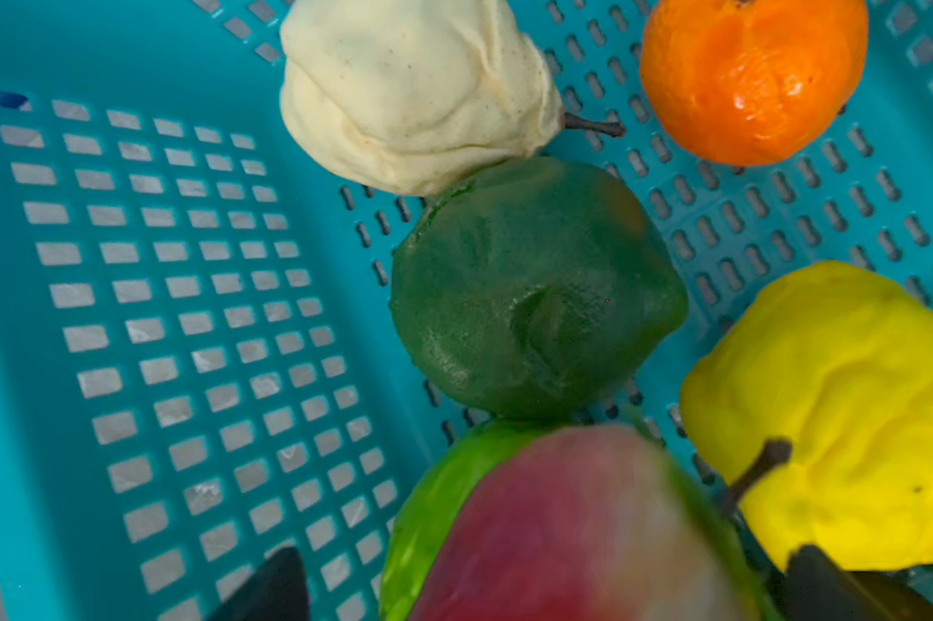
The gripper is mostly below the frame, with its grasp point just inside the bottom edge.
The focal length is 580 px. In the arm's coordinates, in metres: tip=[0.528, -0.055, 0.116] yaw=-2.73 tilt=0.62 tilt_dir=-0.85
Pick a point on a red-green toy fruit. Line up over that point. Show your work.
Red-green toy fruit: pixel (570, 604)
Where the gripper would land: (552, 583)
Error right in the picture: about 0.006 m
Error up in the picture: about 0.004 m
Picture right, in the arm's axes = (cos(yaw), sin(yaw)) = (cos(-2.73), sin(-2.73)) = (-0.916, -0.400)
Picture up, in the arm's axes = (-sin(yaw), cos(yaw)) = (0.400, -0.916)
Move = error right * picture right + error up * picture up = 0.006 * (-0.916, -0.400) + 0.004 * (0.400, -0.916) = (-0.004, -0.006) m
Goal = tip + move = (0.528, -0.055) + (-0.004, -0.006) = (0.524, -0.061) m
Distance to move = sqrt((-0.004)^2 + (-0.006)^2) = 0.007 m
Lined up before moving (within 0.02 m)? 0.007 < 0.02, so yes
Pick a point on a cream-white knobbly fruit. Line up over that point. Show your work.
Cream-white knobbly fruit: pixel (410, 62)
Where the gripper would land: (552, 583)
Error right in the picture: about -0.043 m
Error up in the picture: about 0.103 m
Picture right, in the arm's axes = (cos(yaw), sin(yaw)) = (cos(-2.73), sin(-2.73)) = (-0.916, -0.400)
Picture up, in the arm's axes = (-sin(yaw), cos(yaw)) = (0.400, -0.916)
Move = error right * picture right + error up * picture up = -0.043 * (-0.916, -0.400) + 0.103 * (0.400, -0.916) = (0.081, -0.077) m
Goal = tip + move = (0.528, -0.055) + (0.081, -0.077) = (0.609, -0.132) m
Distance to move = sqrt(0.081^2 + (-0.077)^2) = 0.112 m
Lined up before moving (within 0.02 m)? 0.112 >= 0.02, so no
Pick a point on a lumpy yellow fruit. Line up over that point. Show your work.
Lumpy yellow fruit: pixel (853, 417)
Where the gripper would land: (552, 583)
Error right in the picture: about 0.057 m
Error up in the picture: about 0.022 m
Picture right, in the arm's axes = (cos(yaw), sin(yaw)) = (cos(-2.73), sin(-2.73)) = (-0.916, -0.400)
Picture up, in the arm's axes = (-sin(yaw), cos(yaw)) = (0.400, -0.916)
Move = error right * picture right + error up * picture up = 0.057 * (-0.916, -0.400) + 0.022 * (0.400, -0.916) = (-0.043, -0.043) m
Goal = tip + move = (0.528, -0.055) + (-0.043, -0.043) = (0.485, -0.098) m
Distance to move = sqrt((-0.043)^2 + (-0.043)^2) = 0.061 m
Lined up before moving (within 0.02 m)? 0.061 >= 0.02, so no
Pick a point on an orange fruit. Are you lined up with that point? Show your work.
Orange fruit: pixel (752, 52)
Where the gripper would land: (552, 583)
Error right in the picture: about 0.042 m
Error up in the picture: about 0.105 m
Picture right, in the arm's axes = (cos(yaw), sin(yaw)) = (cos(-2.73), sin(-2.73)) = (-0.916, -0.400)
Picture up, in the arm's axes = (-sin(yaw), cos(yaw)) = (0.400, -0.916)
Move = error right * picture right + error up * picture up = 0.042 * (-0.916, -0.400) + 0.105 * (0.400, -0.916) = (0.004, -0.113) m
Goal = tip + move = (0.528, -0.055) + (0.004, -0.113) = (0.532, -0.168) m
Distance to move = sqrt(0.004^2 + (-0.113)^2) = 0.113 m
Lined up (within 0.02 m)? 0.113 >= 0.02, so no
